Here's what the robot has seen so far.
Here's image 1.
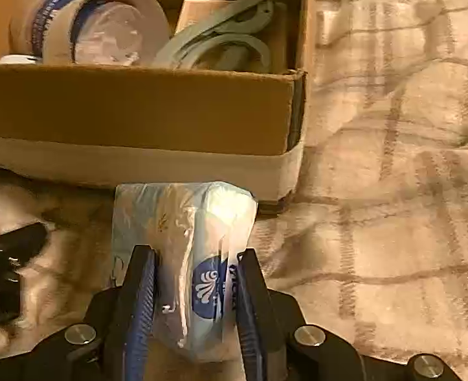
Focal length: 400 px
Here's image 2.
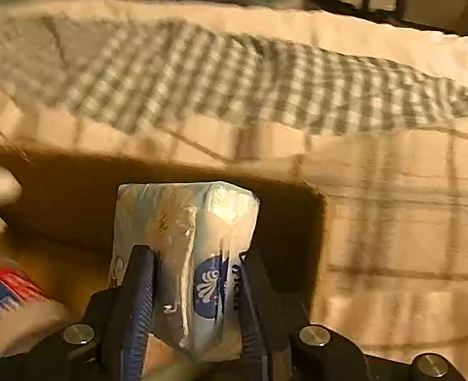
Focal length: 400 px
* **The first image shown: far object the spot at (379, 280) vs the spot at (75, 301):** The spot at (75, 301)
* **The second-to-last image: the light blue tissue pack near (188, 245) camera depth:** 10.7 centimeters
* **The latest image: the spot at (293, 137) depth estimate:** 28.2 centimeters
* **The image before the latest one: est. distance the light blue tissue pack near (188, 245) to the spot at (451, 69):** 19.3 centimeters
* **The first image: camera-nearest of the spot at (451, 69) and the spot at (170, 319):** The spot at (170, 319)
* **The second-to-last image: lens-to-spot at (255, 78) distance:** 12.4 centimeters
